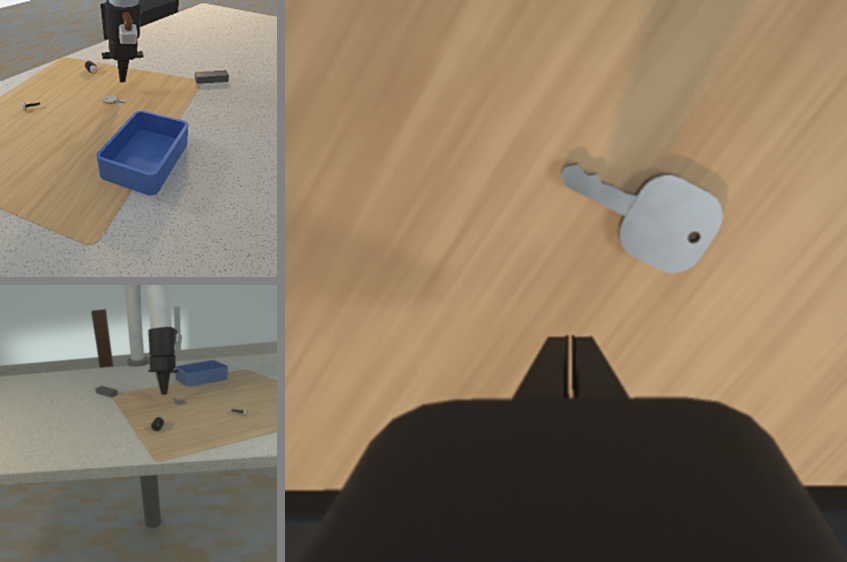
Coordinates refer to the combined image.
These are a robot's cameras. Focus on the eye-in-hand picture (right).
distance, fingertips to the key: 0.048 m
